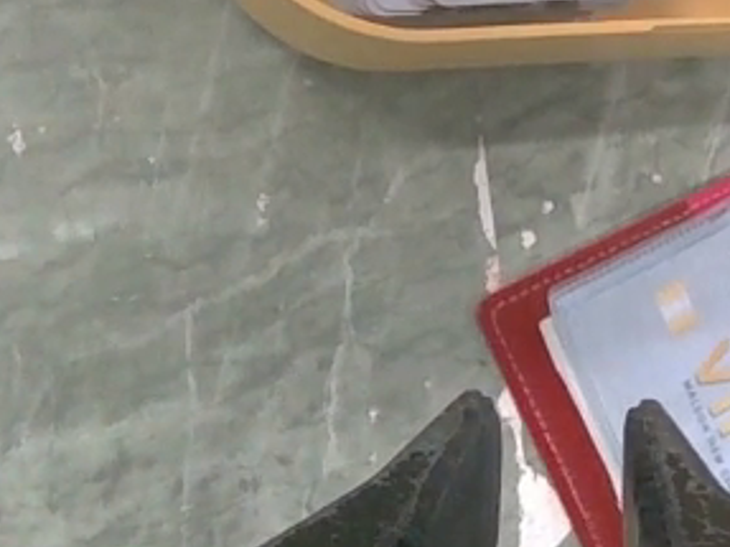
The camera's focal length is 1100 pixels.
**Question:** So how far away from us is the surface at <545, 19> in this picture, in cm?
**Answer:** Around 22.4 cm.

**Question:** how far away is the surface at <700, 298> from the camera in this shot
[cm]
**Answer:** Close to 25.0 cm.

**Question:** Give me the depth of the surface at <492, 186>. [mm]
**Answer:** The camera is 249 mm from the surface at <492, 186>.

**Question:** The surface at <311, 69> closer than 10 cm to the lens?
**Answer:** no

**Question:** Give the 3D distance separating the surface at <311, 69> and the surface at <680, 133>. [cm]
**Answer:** They're about 8.8 cm apart.

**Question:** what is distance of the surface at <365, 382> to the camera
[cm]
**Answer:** Estimated at 24.3 cm.

